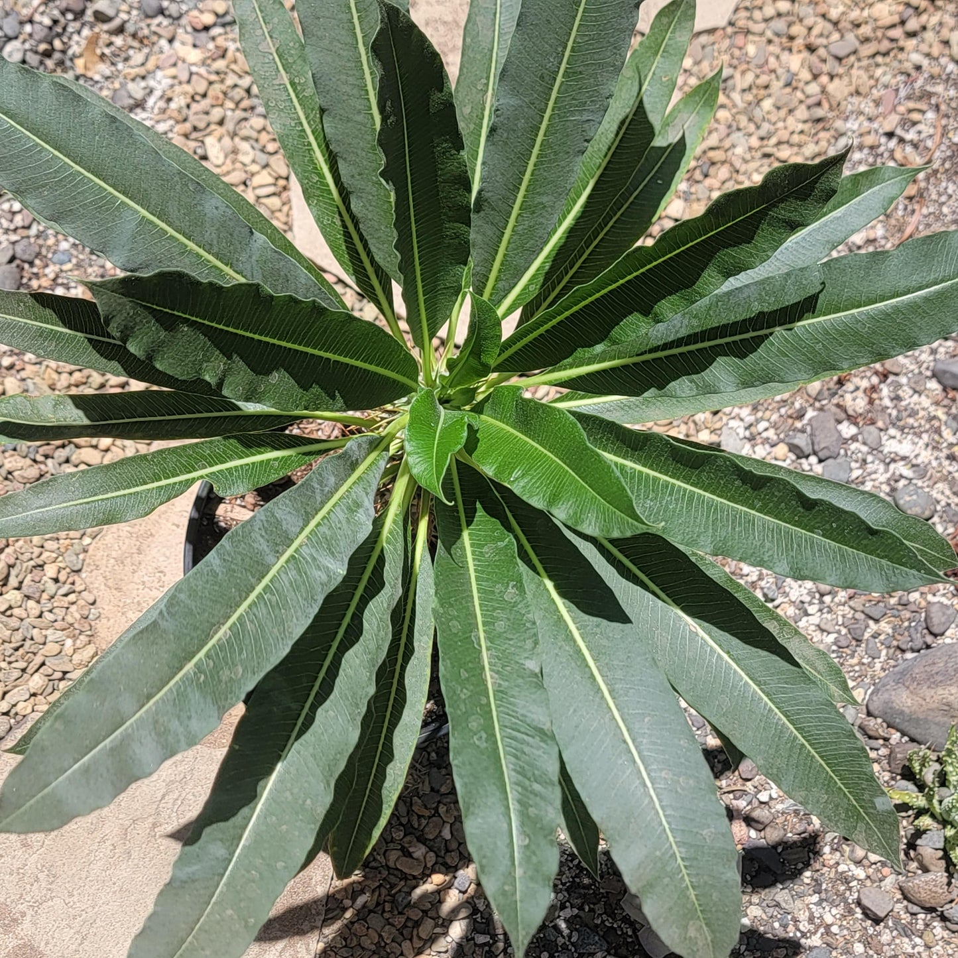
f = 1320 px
The dark green leaf seen at (389, 718) and the black plastic pot seen at (206, 546) sit about 9 inches from each other.
The surface at (939, 492) and the leaf midrib seen at (488, 678) sit about 19 inches from each other.
The surface at (764, 220) and the surface at (873, 200) sit about 6 inches from each other.
The estimated depth of the leaf midrib seen at (488, 678) from the camera is 26 inches.
In camera coordinates, the black plastic pot has a depth of 35 inches.
The dark green leaf seen at (389, 718) appears at a camera distance of 29 inches.
The z-distance from the camera to the surface at (873, 200) is 30 inches.
